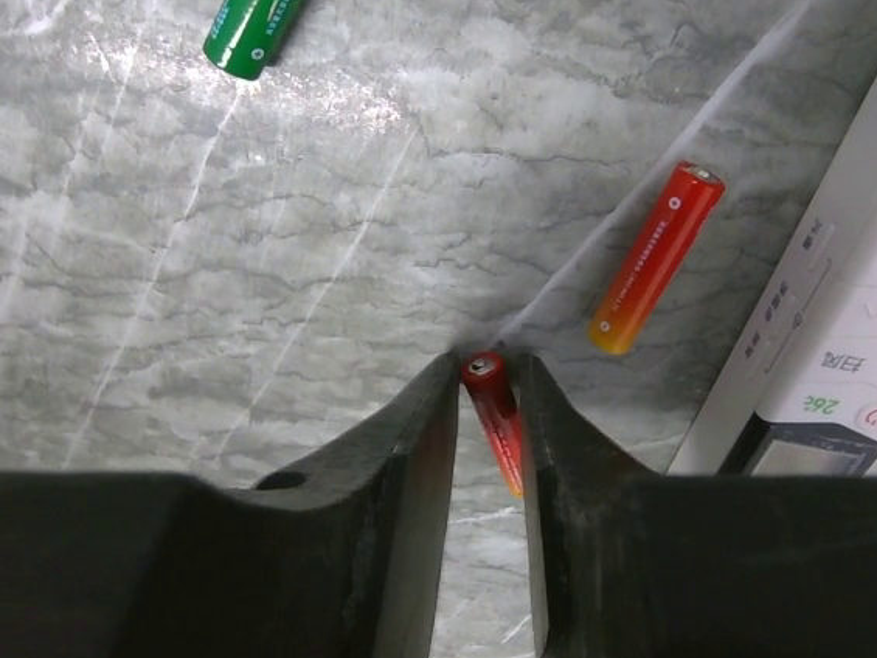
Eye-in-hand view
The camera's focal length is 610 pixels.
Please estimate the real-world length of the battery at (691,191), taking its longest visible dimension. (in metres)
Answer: It measures roughly 0.043 metres.
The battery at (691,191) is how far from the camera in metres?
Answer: It's 0.114 metres away.
